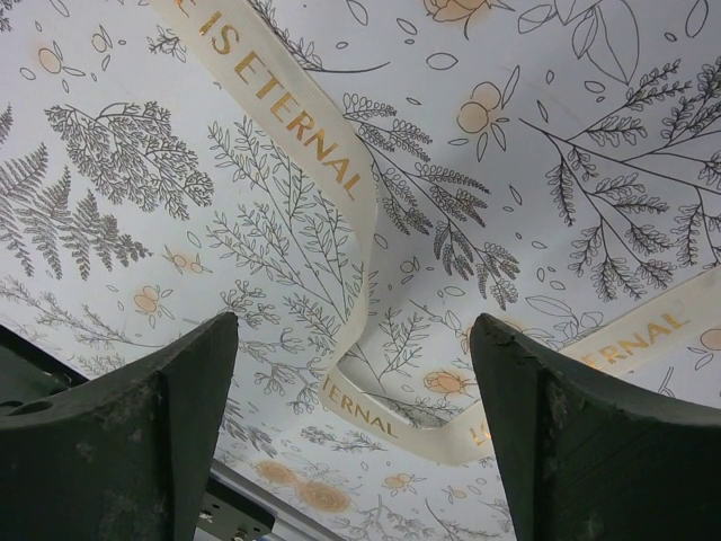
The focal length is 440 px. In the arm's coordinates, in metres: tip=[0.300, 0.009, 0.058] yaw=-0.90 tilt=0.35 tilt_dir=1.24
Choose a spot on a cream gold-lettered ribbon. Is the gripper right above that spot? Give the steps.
Cream gold-lettered ribbon: pixel (223, 33)
Spot straight below the gripper: (374, 251)
Error right in the picture ≈ -0.055 m
Error up in the picture ≈ 0.082 m
Picture right, in the arm's axes = (cos(yaw), sin(yaw)) = (cos(-0.90), sin(-0.90)) = (0.622, -0.783)
Picture up, in the arm's axes = (-sin(yaw), cos(yaw)) = (0.783, 0.622)
Move = error right × picture right + error up × picture up = -0.055 × (0.622, -0.783) + 0.082 × (0.783, 0.622) = (0.030, 0.094) m
New position = tip + move = (0.300, 0.009) + (0.030, 0.094) = (0.330, 0.103) m
Distance to move = √(0.030² + 0.094²) = 0.099 m
Lined up (within 0.02 m)? 0.099 ≥ 0.02, so no
